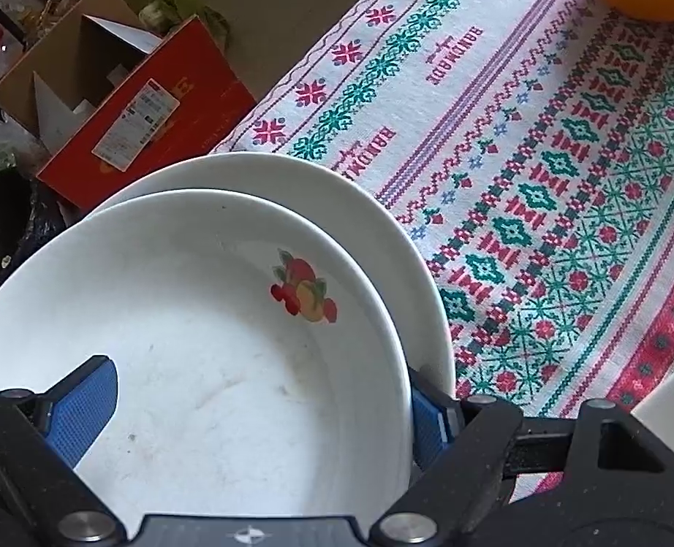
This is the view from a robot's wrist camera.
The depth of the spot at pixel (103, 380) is 4.8 in.
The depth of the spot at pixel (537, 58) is 8.6 in.
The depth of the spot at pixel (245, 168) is 7.3 in.
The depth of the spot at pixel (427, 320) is 5.6 in.
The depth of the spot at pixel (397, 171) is 8.6 in.
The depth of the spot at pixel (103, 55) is 34.3 in.
